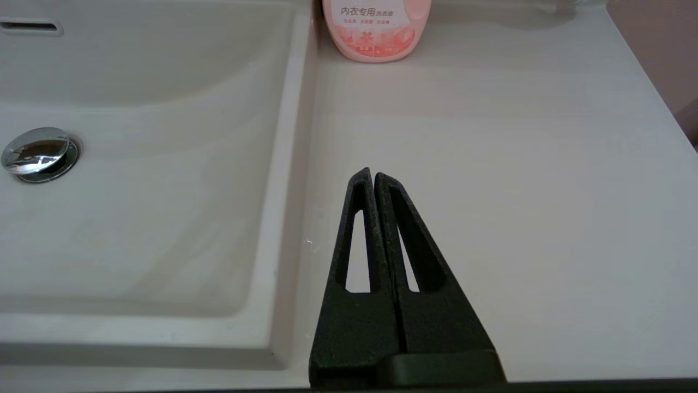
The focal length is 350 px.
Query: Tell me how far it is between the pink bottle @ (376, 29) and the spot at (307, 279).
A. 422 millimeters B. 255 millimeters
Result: B
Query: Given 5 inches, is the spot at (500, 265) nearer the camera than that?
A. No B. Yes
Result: A
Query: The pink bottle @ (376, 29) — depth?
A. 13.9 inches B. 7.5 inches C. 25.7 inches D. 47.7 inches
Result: A
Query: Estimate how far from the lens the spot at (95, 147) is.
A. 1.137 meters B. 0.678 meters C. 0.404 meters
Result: C
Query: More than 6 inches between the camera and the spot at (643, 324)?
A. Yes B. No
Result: A
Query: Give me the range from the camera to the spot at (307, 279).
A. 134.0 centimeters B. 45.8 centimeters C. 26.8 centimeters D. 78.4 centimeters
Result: C
